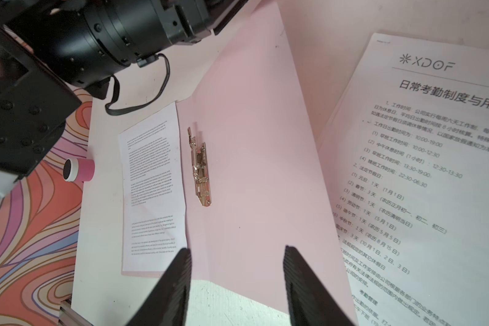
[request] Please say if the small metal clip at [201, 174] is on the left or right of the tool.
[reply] Looks like left.
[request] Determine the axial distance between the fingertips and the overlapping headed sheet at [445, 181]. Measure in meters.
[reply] 0.095 m more.
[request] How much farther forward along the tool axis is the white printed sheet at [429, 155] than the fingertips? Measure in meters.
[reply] Around 0.113 m forward.
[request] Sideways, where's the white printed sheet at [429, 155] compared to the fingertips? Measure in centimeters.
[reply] It's 19.6 cm right.
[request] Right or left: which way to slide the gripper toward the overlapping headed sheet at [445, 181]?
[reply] The answer is right.
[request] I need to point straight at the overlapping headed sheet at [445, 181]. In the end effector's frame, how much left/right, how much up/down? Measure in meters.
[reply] It's 0.203 m right and 0.032 m down in the gripper's frame.
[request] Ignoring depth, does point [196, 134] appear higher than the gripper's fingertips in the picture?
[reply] Yes.
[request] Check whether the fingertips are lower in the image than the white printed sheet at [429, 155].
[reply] Yes.
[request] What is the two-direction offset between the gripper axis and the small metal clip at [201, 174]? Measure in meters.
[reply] The alignment correction needed for the small metal clip at [201, 174] in the gripper's own frame is 0.056 m left and 0.128 m down.
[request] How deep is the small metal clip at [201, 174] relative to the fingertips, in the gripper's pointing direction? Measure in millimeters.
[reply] Around 243 mm forward.
